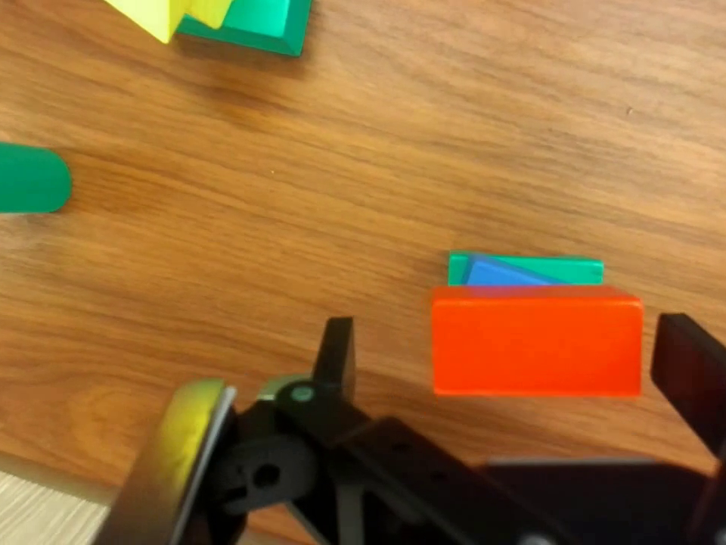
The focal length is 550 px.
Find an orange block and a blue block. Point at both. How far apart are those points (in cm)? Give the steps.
Orange block: pixel (536, 344), depth ≈ 15.6 cm
Blue block: pixel (496, 273), depth ≈ 20.8 cm
Offset across the image ≈ 2.0 cm
Depth offset = 20.8 - 15.6 = 5.2 cm
Total distance = √(offset across the image² + depth offset²) = √(2.0² + 5.2²) = 5.6 cm
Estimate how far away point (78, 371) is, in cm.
27.2
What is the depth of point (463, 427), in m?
0.263
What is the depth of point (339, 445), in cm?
9.1
